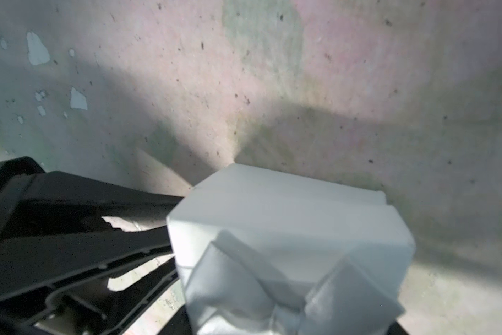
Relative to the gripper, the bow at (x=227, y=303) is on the left.
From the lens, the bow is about 2.8 in away.
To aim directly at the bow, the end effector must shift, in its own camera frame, up.
